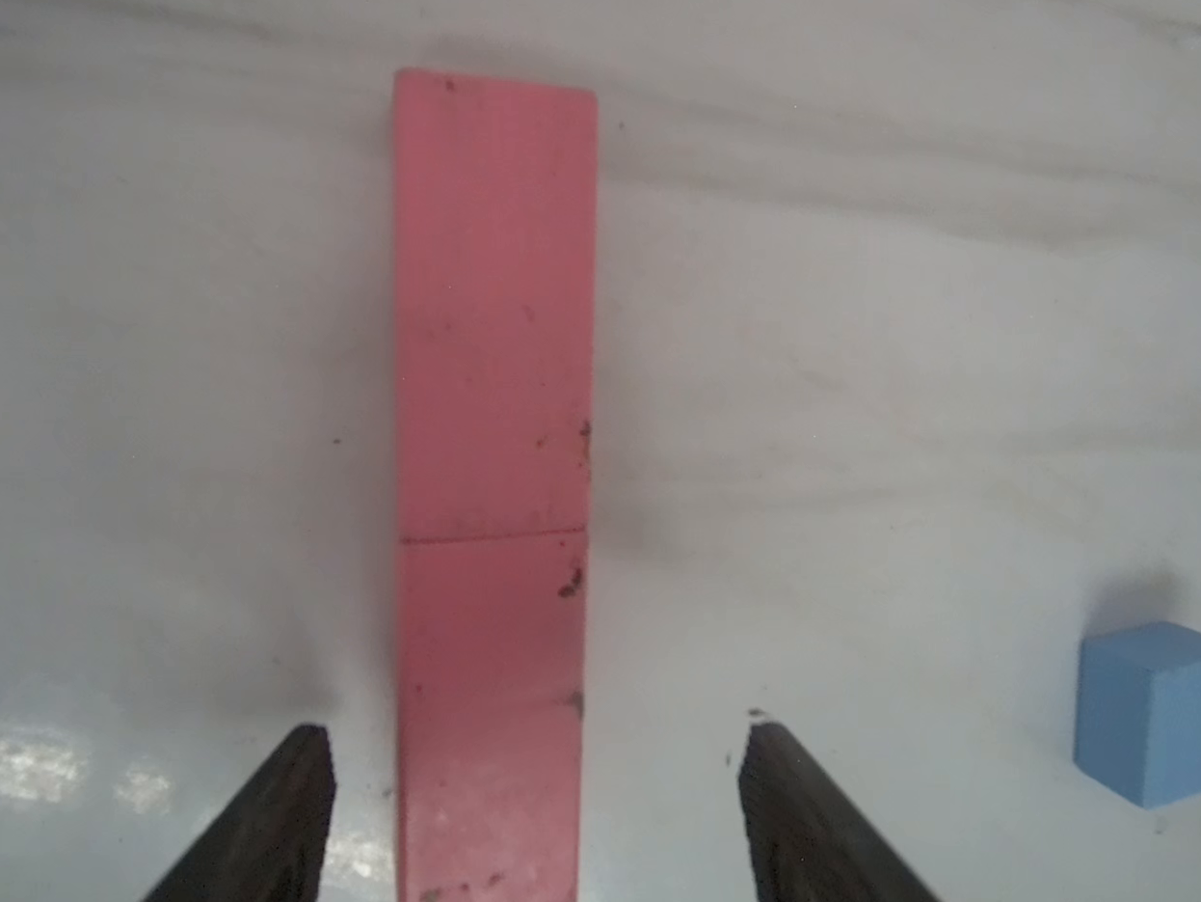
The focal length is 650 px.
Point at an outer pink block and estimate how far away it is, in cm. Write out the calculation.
Location: (494, 144)
Opposite edges: (399, 510), (587, 509)
Size in pixels = sqrt((587 - 399)^2 + (510 - 509)^2) = 188 px
Real size ≈ 2.7 cm
Depth = focal length * real size / size in pixels = 650 * 2.7 / 188 = 9.3 cm
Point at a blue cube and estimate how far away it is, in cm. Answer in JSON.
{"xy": [1162, 679], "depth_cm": 13.7}
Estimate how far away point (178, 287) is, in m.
0.092
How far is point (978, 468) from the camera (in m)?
0.135
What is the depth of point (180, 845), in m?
0.101
